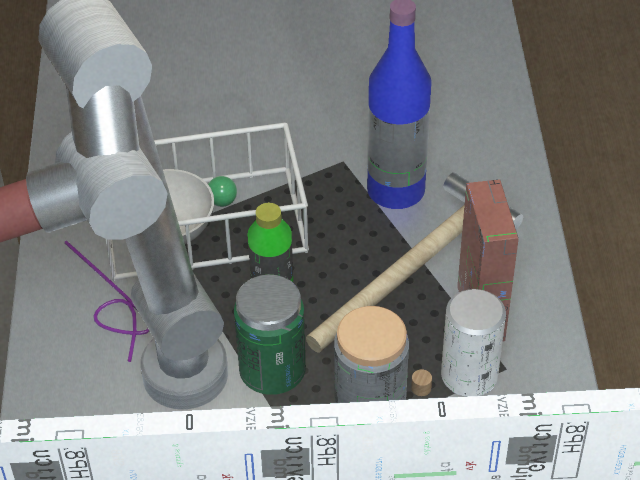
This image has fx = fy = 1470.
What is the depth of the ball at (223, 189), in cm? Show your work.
Actual span ~ 3.8 cm
Endpoints: (219, 176), (228, 204)
Span in the image = sqrt((228 - 219)**2 + (204 - 176)**2) = 29 px
Distance = focal length * actual span / span in the image = 1470 * 3.8 / 29 = 192.6 cm
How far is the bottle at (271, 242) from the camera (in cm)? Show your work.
Actual span ~ 5.1 cm
Endpoints: (248, 242), (291, 242)
Span in the image = 291 - 248 = 43 px
Distance = focal length * actual span / span in the image = 1470 * 5.1 / 43 = 174.3 cm
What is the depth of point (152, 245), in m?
1.495
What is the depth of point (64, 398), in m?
1.701
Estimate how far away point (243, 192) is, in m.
1.919
